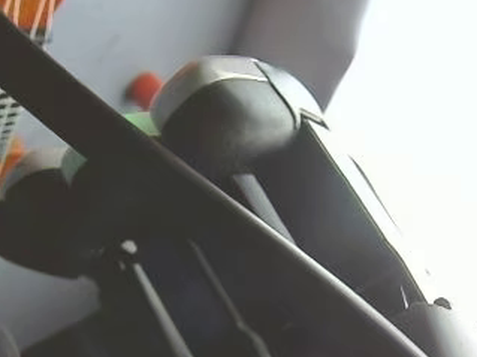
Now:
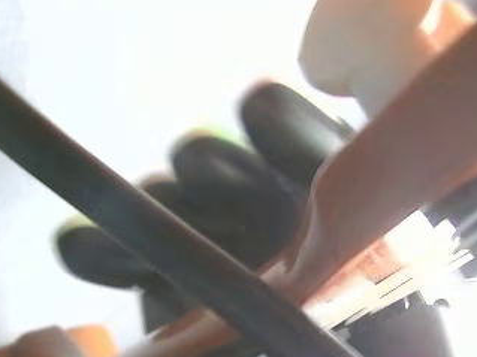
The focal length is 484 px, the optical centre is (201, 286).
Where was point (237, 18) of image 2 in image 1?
out of view
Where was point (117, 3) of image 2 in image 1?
out of view
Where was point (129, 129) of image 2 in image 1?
out of view
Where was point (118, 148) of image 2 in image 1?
out of view
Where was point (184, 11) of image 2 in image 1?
out of view
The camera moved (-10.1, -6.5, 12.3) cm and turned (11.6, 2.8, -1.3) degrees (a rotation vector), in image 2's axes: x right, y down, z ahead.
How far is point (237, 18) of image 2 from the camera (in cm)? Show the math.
Same point in image 1: out of view, so can't triangulate
Estimated depth: about 18.2 cm
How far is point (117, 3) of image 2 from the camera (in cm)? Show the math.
Same point in image 1: out of view, so can't triangulate
Estimated depth: about 14.7 cm
